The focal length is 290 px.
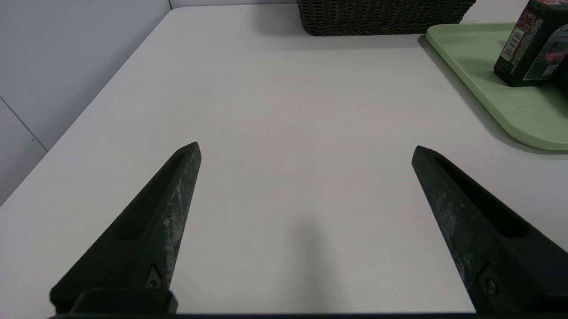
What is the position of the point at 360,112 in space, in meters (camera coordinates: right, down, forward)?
(0.081, -0.050, 0.298)

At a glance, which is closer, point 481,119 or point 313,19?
point 481,119

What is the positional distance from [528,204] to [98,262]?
0.882 ft

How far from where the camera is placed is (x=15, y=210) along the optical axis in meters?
0.221

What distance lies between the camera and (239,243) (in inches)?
7.72

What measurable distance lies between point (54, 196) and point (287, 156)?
19.5 cm

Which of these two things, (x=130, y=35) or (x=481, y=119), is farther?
(x=130, y=35)

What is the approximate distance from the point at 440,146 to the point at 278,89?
18.1 cm

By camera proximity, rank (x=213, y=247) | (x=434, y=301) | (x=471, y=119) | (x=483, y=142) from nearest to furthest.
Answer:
1. (x=434, y=301)
2. (x=213, y=247)
3. (x=483, y=142)
4. (x=471, y=119)

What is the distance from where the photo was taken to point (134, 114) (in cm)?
30.9

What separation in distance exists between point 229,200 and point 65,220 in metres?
0.124

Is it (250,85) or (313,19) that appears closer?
(250,85)

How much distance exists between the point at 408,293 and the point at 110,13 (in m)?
0.474

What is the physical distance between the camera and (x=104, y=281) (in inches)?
2.46

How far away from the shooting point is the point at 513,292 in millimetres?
69

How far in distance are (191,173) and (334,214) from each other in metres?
0.128

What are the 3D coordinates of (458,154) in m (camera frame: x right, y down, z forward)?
(0.154, -0.006, 0.250)

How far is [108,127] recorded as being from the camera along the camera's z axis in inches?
11.54

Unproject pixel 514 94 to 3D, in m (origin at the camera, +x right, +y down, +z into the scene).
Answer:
(0.254, -0.073, 0.310)

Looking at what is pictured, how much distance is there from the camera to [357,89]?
1.085 ft

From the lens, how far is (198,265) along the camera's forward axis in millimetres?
186

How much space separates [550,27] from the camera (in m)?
0.272

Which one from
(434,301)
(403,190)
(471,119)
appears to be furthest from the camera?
(471,119)
